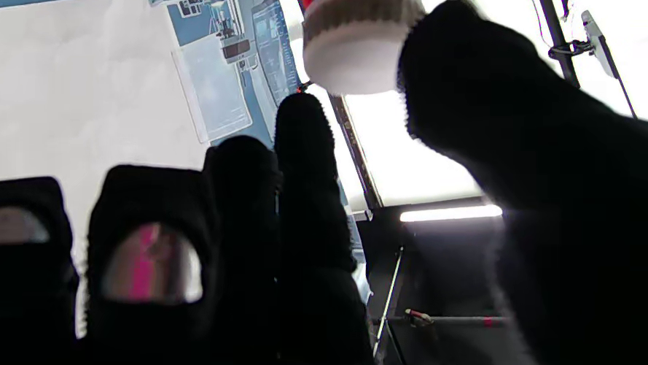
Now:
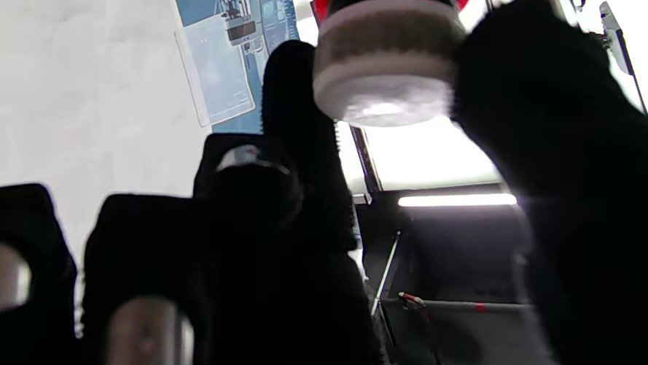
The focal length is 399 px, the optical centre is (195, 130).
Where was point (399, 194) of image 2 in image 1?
[399, 209]
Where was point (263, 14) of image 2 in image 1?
[256, 32]
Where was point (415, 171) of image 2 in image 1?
[413, 186]
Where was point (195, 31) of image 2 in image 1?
[192, 50]
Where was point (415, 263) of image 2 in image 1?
[421, 280]
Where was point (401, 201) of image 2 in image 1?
[402, 216]
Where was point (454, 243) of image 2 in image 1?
[458, 256]
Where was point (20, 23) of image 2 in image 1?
[23, 46]
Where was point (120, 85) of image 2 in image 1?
[120, 104]
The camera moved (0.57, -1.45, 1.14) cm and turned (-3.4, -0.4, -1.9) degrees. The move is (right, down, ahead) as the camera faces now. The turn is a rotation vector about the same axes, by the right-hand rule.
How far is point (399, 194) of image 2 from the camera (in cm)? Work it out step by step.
Match in image 1: (399, 209)
Lens distortion: small
With the camera's turn undone = (399, 209) rotated by (3.4, 0.4, 1.9) degrees = (398, 192)
Parallax in y = 192 - 194 = -2 px, too small to triangulate
Depth by eye ≈ 299.6 cm
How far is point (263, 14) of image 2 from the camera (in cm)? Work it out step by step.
Match in image 1: (256, 32)
Lens distortion: small
With the camera's turn undone = (256, 32) rotated by (3.4, 0.4, 1.9) degrees = (264, 9)
Parallax in y = 9 - 14 = -5 px, too small to triangulate
Depth by eye ≈ 109.3 cm
